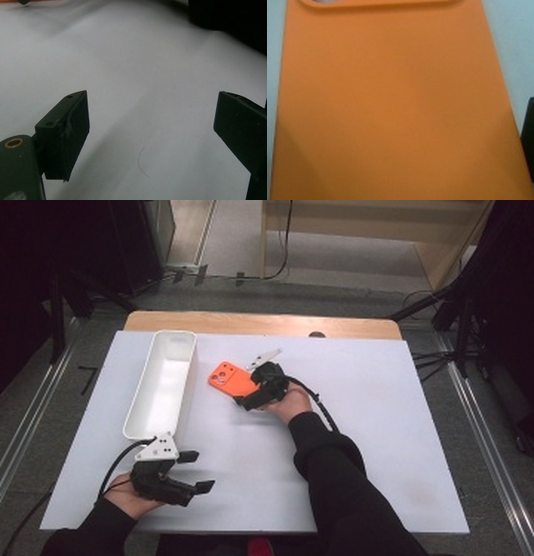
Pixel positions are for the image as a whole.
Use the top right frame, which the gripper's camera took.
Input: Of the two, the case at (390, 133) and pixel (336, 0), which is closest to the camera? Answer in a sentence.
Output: The case at (390, 133) is the nearer one.
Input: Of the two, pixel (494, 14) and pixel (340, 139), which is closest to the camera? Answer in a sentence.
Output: Pixel (340, 139) is the nearer one.
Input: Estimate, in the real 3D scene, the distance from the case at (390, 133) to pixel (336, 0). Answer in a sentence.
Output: That's roughly 57 mm.
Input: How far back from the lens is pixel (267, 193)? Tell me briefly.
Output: Estimated at 84 mm.
